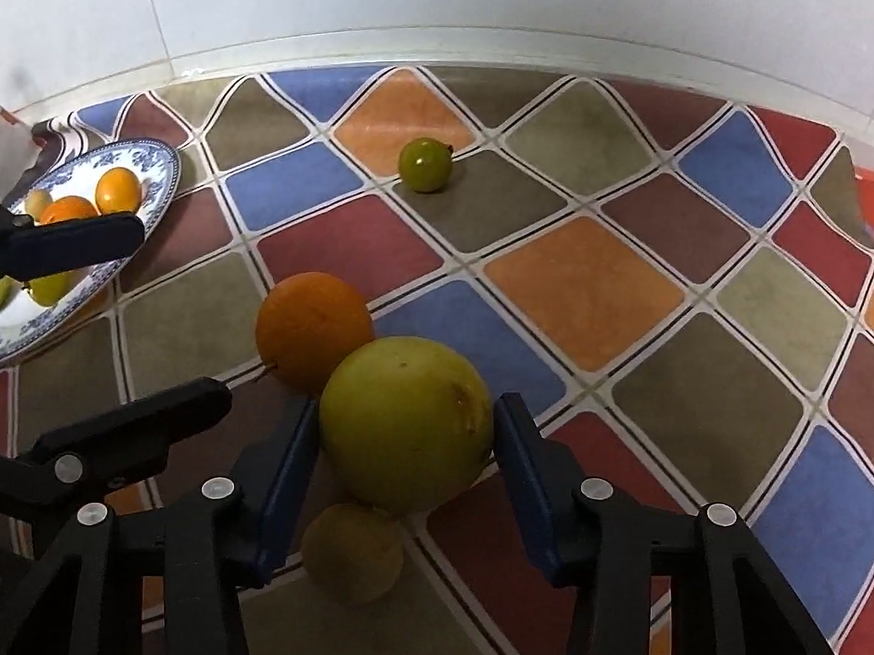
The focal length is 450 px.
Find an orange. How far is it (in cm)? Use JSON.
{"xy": [313, 329], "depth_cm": 13.2}
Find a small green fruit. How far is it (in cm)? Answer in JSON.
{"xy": [425, 163], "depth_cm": 21.5}
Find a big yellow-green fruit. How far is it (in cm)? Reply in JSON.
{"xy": [405, 423], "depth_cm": 9.9}
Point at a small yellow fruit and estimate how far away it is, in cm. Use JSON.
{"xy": [353, 552], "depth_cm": 9.6}
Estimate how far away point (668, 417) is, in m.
0.133
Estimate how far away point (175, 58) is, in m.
0.293
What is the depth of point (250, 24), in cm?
26.7
